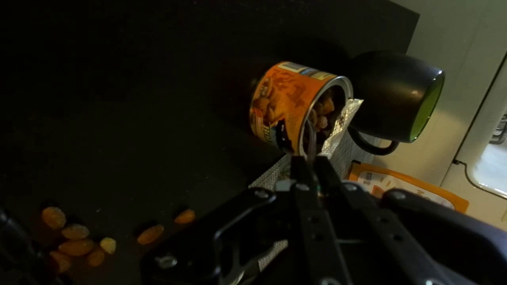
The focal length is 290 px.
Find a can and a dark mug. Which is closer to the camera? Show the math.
Can: at (293, 84), depth ≈ 23.6 cm
Dark mug: at (398, 84), depth ≈ 31.6 cm
Depths: 23.6 < 31.6
Answer: can
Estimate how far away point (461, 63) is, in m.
0.580
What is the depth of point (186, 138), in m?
0.233
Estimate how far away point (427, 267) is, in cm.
7.4
